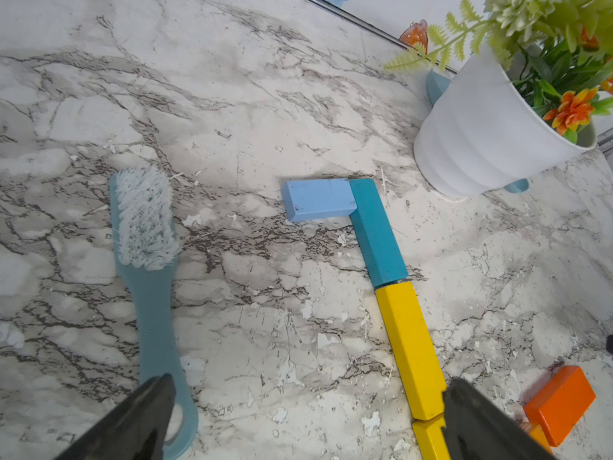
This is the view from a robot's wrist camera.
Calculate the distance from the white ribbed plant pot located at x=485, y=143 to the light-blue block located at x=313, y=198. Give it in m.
0.159 m
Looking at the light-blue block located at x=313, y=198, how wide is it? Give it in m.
0.031 m
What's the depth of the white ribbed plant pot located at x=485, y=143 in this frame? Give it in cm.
24.9 cm
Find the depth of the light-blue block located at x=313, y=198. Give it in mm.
233 mm
